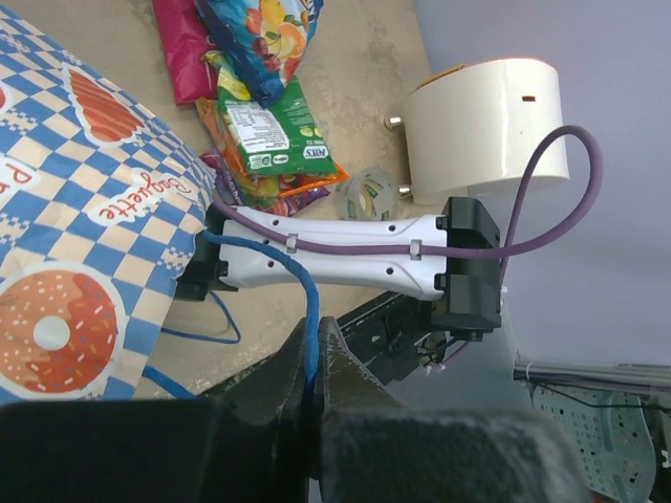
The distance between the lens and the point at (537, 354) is 90.8 cm.
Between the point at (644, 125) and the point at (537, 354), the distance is 50.5 cm.
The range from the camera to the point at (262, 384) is 8.4 cm.
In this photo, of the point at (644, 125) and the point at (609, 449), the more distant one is the point at (609, 449).
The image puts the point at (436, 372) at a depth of 73.8 cm.
